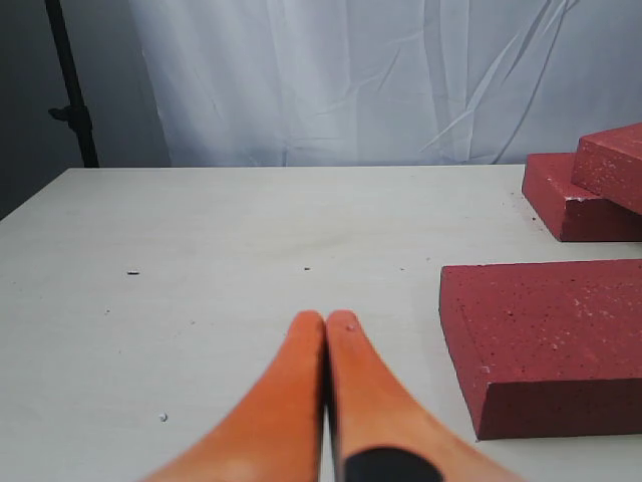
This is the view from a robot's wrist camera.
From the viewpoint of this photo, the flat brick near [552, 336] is 314 millimetres away.
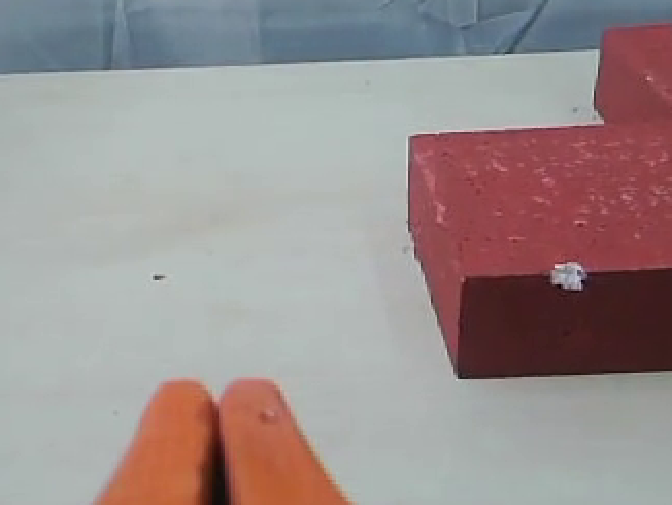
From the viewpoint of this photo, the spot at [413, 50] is 709 millimetres away.
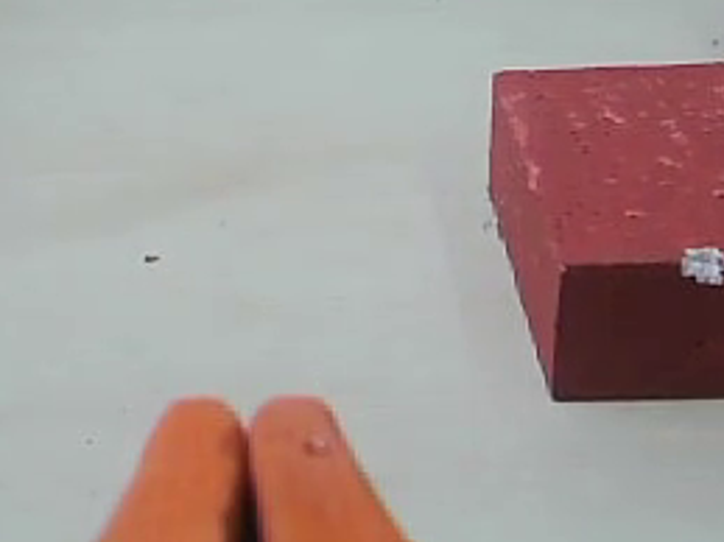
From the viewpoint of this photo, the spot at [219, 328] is 442 millimetres away.
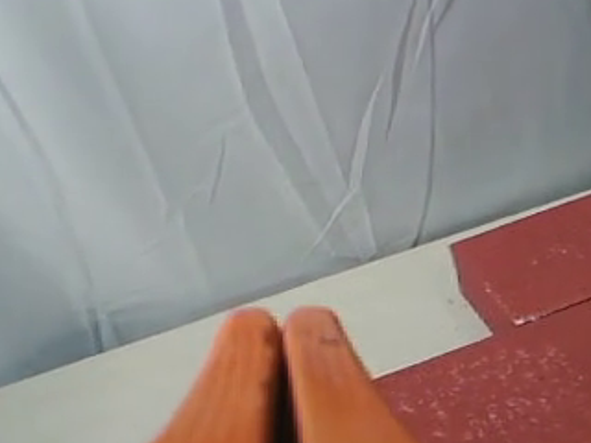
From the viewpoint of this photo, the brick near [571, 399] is 563 millimetres away.
